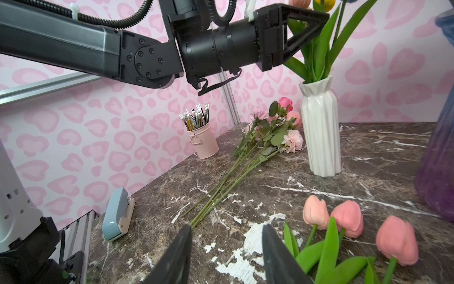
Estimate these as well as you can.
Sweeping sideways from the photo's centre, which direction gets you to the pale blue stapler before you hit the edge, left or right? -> left
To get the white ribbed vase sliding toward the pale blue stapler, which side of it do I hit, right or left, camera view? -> right
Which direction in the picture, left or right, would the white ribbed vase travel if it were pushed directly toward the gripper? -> left
